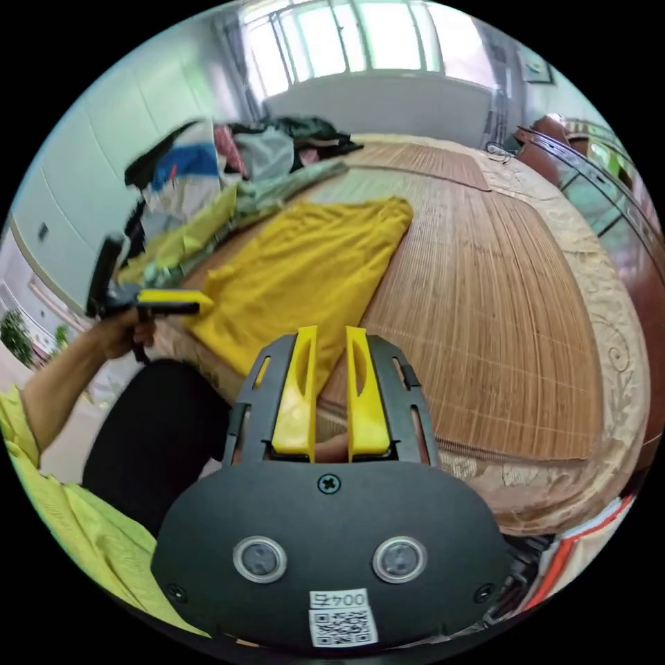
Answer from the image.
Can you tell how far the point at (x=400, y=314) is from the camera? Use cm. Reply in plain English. The point at (x=400, y=314) has a depth from the camera of 27 cm.
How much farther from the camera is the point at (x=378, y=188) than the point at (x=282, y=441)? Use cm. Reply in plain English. Measured from the camera, the point at (x=378, y=188) sits behind the point at (x=282, y=441) by 42 cm.
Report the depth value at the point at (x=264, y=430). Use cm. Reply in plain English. The range from the camera to the point at (x=264, y=430) is 6 cm.
